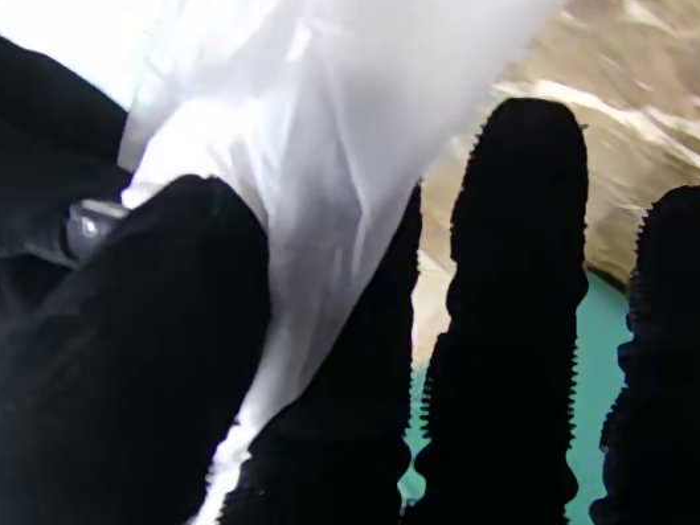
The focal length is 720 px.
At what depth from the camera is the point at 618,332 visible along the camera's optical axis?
281 mm

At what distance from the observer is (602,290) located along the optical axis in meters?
0.302

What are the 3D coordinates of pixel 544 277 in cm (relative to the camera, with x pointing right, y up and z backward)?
(3.0, -0.2, -10.8)

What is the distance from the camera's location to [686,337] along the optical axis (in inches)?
4.48

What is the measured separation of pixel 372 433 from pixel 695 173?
13.2 cm

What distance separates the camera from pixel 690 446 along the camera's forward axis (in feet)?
0.355

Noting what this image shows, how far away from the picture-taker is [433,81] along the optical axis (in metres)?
0.109

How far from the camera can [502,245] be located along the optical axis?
0.110 meters

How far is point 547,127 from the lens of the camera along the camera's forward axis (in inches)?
4.47

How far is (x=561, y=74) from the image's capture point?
21.5cm

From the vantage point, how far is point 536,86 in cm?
23.5

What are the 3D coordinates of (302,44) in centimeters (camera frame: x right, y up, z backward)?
(-0.7, 3.3, -11.1)

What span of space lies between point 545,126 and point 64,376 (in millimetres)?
79

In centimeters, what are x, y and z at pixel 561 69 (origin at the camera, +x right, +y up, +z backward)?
(6.4, 5.8, -21.4)
